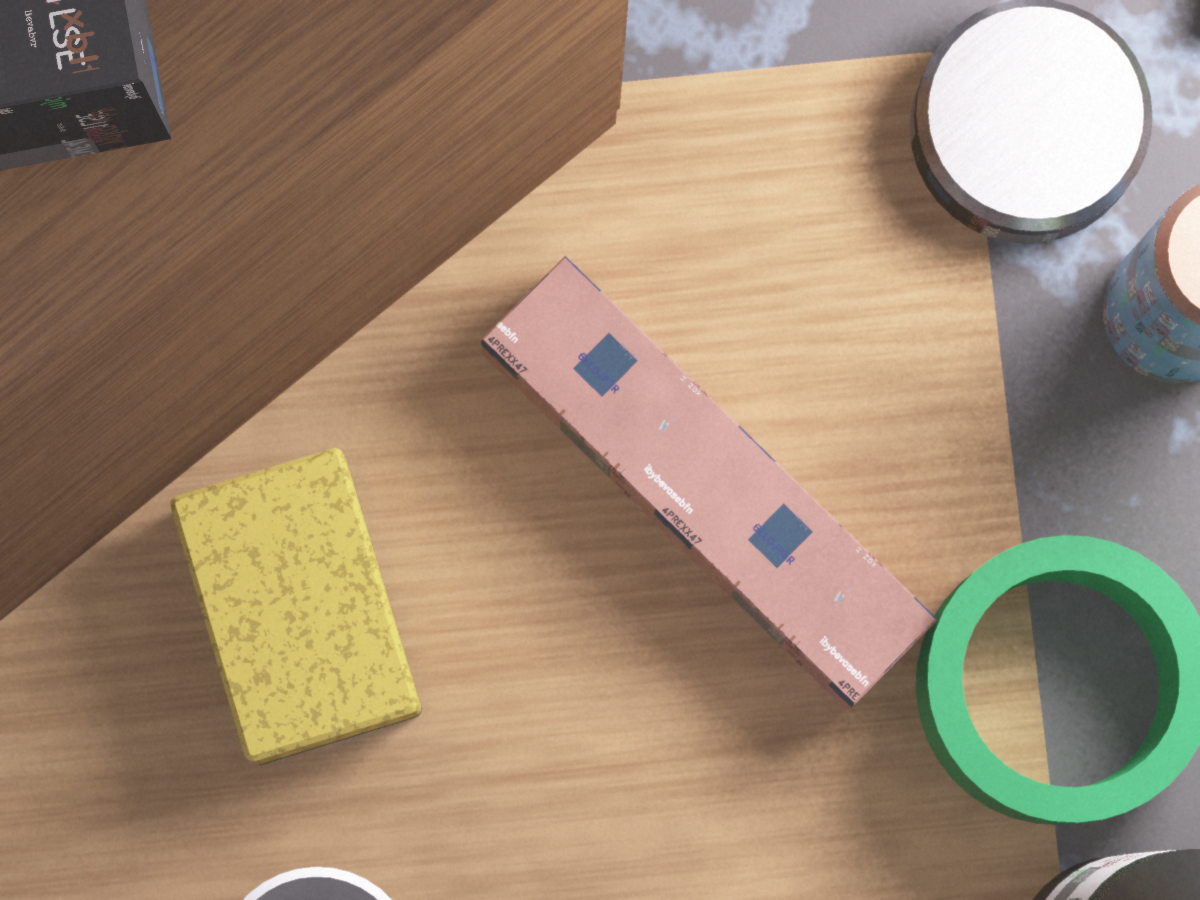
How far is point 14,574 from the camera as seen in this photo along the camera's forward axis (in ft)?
4.47

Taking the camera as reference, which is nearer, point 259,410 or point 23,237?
point 23,237

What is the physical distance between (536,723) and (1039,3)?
316mm

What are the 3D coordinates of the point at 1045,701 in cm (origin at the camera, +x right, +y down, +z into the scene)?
(16.1, 9.1, 142.7)

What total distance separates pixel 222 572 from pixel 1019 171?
1.041ft

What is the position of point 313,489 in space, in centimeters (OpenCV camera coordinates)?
(-10.1, 1.4, 139.3)

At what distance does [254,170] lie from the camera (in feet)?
3.63

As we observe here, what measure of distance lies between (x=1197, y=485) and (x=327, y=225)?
37.9cm

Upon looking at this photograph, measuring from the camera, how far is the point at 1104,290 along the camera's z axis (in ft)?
4.74

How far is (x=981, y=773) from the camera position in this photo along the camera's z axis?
1.38 m

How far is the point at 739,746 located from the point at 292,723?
163 millimetres

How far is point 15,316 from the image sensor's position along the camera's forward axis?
3.613 feet

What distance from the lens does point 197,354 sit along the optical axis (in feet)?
4.11

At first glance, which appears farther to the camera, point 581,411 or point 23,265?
point 581,411

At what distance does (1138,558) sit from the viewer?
1384mm

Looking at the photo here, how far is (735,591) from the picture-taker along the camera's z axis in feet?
4.58

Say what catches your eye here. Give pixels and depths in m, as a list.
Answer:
- can [1030,121]: 1.415 m
- sponge [295,606]: 1.388 m

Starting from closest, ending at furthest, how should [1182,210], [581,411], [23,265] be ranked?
[23,265]
[1182,210]
[581,411]
